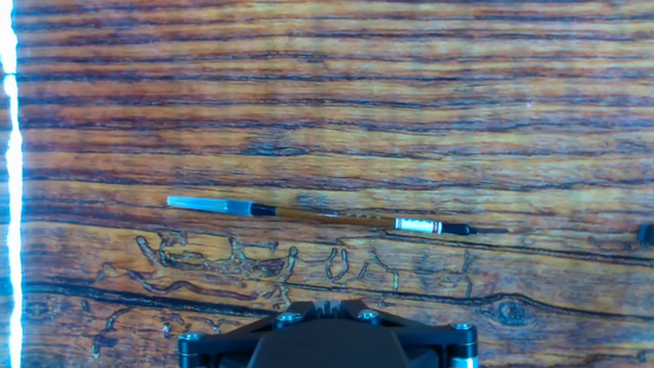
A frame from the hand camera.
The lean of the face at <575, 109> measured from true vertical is 90°.
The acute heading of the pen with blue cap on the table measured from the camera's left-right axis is 6°.
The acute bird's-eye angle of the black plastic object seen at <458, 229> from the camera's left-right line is 0°.
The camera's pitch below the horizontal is 84°.
